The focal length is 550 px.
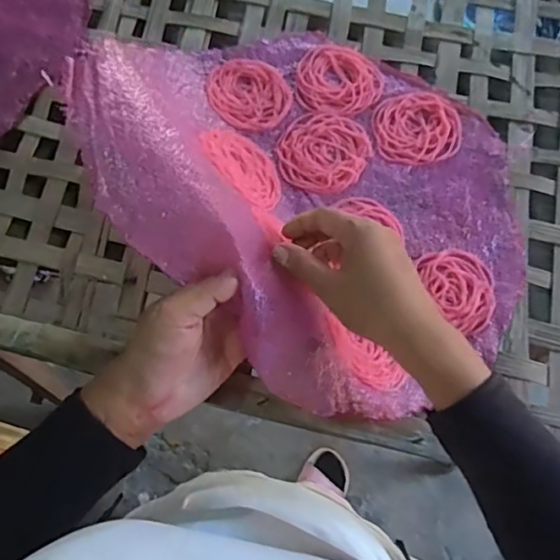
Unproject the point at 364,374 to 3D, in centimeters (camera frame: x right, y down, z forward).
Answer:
(6.2, 7.0, 41.0)

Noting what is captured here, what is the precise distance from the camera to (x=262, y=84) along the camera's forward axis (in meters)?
0.512

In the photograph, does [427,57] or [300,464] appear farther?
[300,464]

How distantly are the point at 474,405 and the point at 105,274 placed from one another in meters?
0.308

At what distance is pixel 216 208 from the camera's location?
366 millimetres

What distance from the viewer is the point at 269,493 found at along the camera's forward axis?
1.552ft

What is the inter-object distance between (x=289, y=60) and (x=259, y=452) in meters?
0.985

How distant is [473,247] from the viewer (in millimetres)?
471

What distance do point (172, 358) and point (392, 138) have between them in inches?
11.20

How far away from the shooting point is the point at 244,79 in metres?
0.514

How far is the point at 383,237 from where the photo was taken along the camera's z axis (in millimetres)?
352

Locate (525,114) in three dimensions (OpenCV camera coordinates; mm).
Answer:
(222, -150, 502)

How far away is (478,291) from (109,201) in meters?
0.296

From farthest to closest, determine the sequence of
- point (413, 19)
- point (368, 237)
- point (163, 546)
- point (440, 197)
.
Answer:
point (413, 19), point (440, 197), point (368, 237), point (163, 546)

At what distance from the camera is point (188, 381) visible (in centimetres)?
37.2

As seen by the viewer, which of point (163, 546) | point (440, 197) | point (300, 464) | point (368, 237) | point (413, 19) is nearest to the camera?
point (163, 546)

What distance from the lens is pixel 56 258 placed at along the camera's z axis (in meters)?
0.470

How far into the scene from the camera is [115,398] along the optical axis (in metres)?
0.357

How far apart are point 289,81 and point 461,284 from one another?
0.241 meters

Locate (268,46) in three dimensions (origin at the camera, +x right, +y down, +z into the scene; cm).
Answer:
(-1.1, -22.2, 52.6)

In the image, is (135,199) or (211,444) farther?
(211,444)

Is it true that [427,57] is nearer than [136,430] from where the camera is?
No

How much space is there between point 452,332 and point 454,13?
35.1 centimetres
